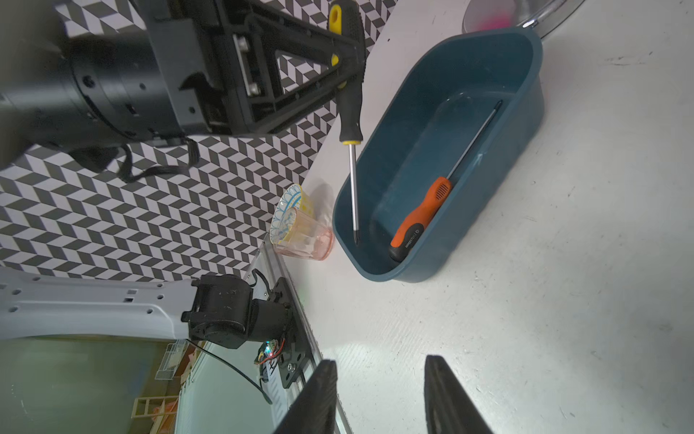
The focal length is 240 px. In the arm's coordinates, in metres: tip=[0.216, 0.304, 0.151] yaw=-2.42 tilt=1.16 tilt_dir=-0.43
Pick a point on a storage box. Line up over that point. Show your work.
Storage box: at (463, 199)
Where the gripper would land: (500, 374)
Offset right in the image ≈ 0.018 m (as if seen from straight overhead; perspective puts the point's pixel left of the landing spot)
Offset up in the image ≈ 0.116 m
Image right, in the arm's axes = (cos(yaw), sin(yaw)) = (cos(-2.42), sin(-2.42)) = (-0.751, -0.661)
Image up, in the arm's axes = (-sin(yaw), cos(yaw)) = (0.661, -0.751)
Move = offset right · image right + offset up · image up = 0.018 · (-0.751, -0.661) + 0.116 · (0.661, -0.751) = (0.063, -0.099) m
Goal = tip + move = (0.216, 0.304) + (0.063, -0.099) = (0.279, 0.205) m
Distance to move = √(0.063² + (-0.099)²) = 0.117 m
Lined up before moving (within 0.02 m)? 0.117 ≥ 0.02, so no
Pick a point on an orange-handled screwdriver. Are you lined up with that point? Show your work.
Orange-handled screwdriver: at (420, 214)
Where the gripper would land: (500, 374)
Offset right in the image ≈ -0.038 m
Offset up in the image ≈ 0.141 m
Image right, in the arm's axes = (cos(yaw), sin(yaw)) = (cos(-2.42), sin(-2.42)) = (-0.751, -0.661)
Image up, in the arm's axes = (-sin(yaw), cos(yaw)) = (0.661, -0.751)
Move = offset right · image right + offset up · image up = -0.038 · (-0.751, -0.661) + 0.141 · (0.661, -0.751) = (0.122, -0.081) m
Goal = tip + move = (0.216, 0.304) + (0.122, -0.081) = (0.338, 0.223) m
Distance to move = √(0.122² + (-0.081)²) = 0.146 m
Lined up (within 0.02 m)? 0.146 ≥ 0.02, so no
